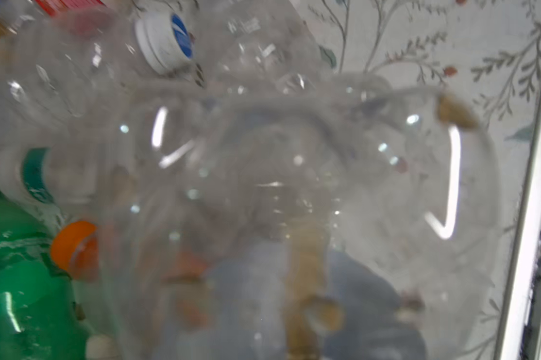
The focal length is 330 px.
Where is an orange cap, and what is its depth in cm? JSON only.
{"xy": [72, 251], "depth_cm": 19.0}
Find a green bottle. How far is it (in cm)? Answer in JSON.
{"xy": [8, 289], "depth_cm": 19.5}
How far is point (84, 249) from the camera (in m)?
0.190
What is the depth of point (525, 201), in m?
0.189
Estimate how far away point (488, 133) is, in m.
0.195
